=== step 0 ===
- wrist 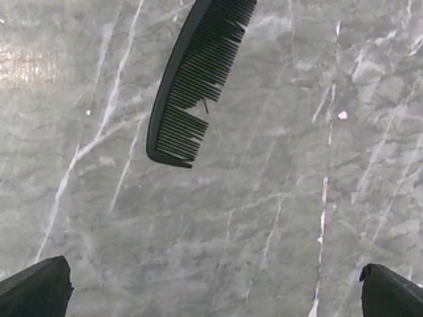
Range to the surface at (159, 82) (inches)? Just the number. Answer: 12.4
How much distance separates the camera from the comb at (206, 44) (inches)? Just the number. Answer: 12.6
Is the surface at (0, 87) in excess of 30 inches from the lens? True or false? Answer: False.
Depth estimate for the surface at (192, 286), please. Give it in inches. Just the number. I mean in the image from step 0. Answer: 12.8
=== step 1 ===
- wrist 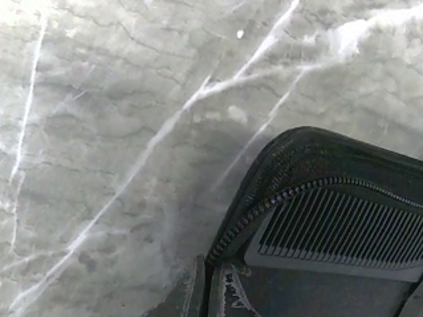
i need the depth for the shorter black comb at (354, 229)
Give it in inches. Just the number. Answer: 6.7
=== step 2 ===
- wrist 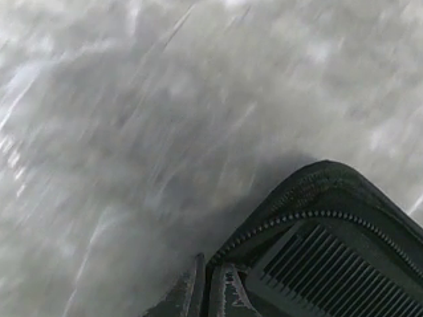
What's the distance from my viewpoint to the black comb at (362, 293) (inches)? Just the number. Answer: 7.0
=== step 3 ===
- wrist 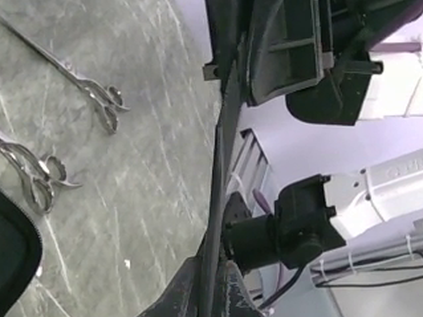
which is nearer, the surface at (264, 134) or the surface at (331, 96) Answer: surface at (331, 96)
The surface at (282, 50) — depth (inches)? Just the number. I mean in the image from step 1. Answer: 8.0
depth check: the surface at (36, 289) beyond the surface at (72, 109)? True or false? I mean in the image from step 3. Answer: False.
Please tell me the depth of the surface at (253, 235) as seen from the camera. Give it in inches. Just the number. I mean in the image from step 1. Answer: 6.0
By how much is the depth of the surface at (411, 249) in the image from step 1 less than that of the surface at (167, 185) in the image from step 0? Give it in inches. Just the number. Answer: 5.1
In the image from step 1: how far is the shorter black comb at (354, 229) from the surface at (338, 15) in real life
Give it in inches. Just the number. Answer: 3.4
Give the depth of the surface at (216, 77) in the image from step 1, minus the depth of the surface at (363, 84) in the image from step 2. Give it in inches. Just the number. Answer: 1.0
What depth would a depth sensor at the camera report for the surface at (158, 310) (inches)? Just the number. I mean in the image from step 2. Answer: 4.0
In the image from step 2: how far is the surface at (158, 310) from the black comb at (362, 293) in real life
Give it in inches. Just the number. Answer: 4.0
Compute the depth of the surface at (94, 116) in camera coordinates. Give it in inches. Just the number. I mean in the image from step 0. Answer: 12.0
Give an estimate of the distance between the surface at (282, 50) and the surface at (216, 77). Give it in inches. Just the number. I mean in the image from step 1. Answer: 1.1
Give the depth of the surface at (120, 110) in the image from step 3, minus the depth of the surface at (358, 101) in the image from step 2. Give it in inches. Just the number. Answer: 14.4
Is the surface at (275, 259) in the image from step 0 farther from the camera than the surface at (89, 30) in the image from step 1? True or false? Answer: True.
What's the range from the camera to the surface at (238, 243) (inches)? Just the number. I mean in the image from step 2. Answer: 6.3
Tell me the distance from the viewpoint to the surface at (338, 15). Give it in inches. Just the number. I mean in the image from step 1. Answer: 8.1
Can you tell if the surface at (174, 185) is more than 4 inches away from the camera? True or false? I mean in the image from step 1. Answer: True.
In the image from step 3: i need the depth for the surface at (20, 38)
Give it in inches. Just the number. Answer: 17.2
